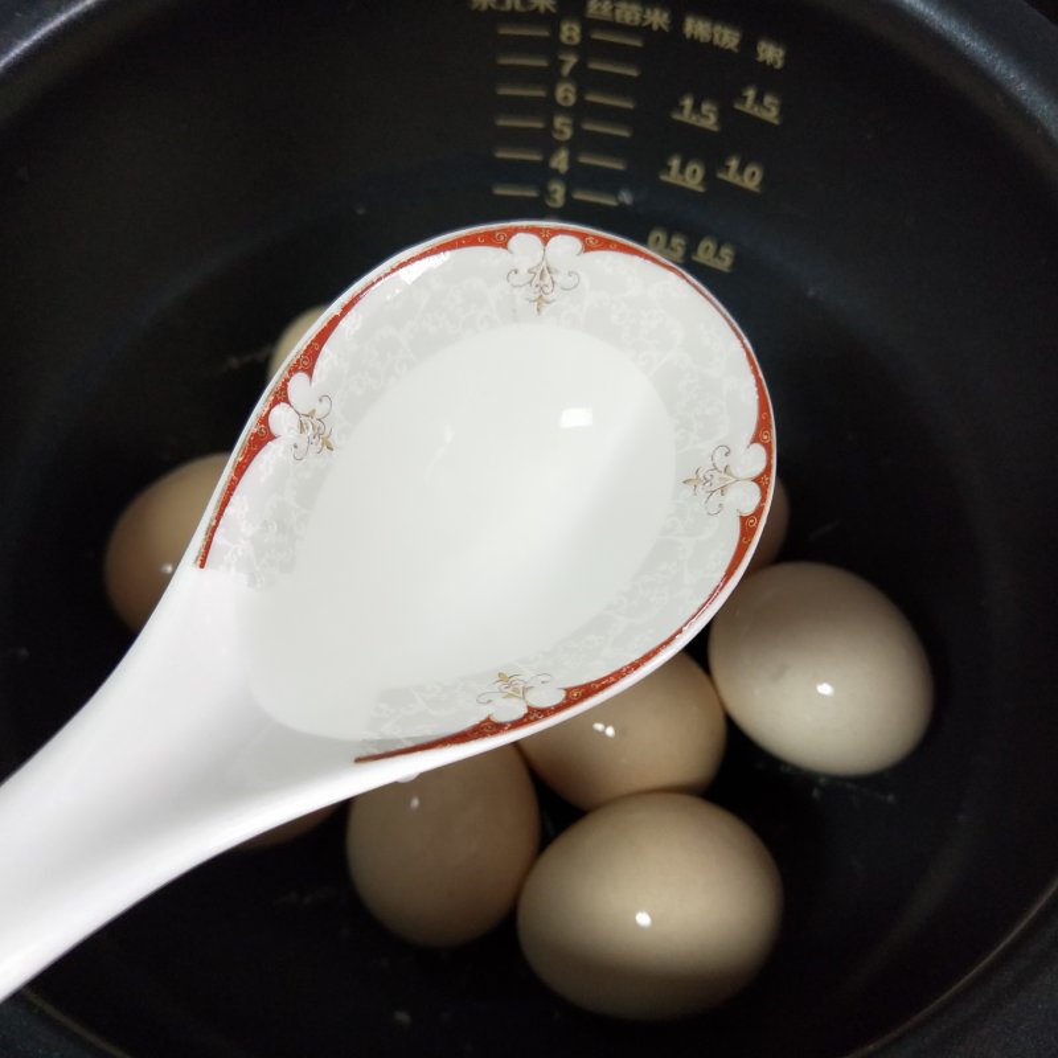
- Estimate the camera's range to the spot at pixel 534,696. (Unit: centimeters) Tell me briefly.
- 30.1 centimeters from the camera.
- How far is the spot at pixel 729,162 located from the brown egg located at 650,907 (centimeters)? Tell me briefly.
- Just about 17.0 centimeters.
- How far apart are the spot at pixel 534,696 and the spot at pixel 848,188 in real space, point to point (centimeters)? Tell me briefly.
- 14.1 centimeters
